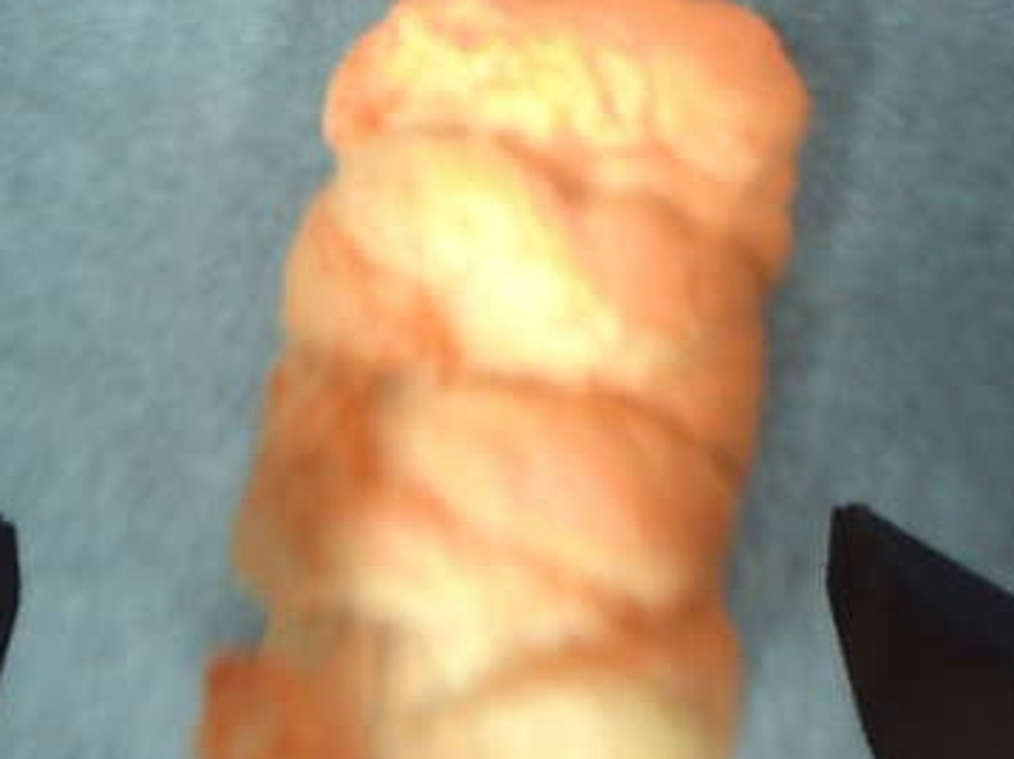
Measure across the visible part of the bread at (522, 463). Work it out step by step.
Physical size ~ 5.5 cm
Opposite edges: (261, 432), (742, 489)
Size in the image = sqrt((742 - 261)**2 + (489 - 432)**2) = 484 px
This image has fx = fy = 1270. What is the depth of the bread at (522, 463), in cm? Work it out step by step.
Distance = focal length * physical size / size in the image = 1270 * 5.5 / 484 = 14.4 cm
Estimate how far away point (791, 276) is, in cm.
17.0
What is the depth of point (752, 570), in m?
0.165
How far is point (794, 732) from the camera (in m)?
0.161
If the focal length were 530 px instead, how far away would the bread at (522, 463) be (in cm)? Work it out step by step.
Distance = focal length * physical size / size in the image = 530 * 5.5 / 484 = 6.0 cm
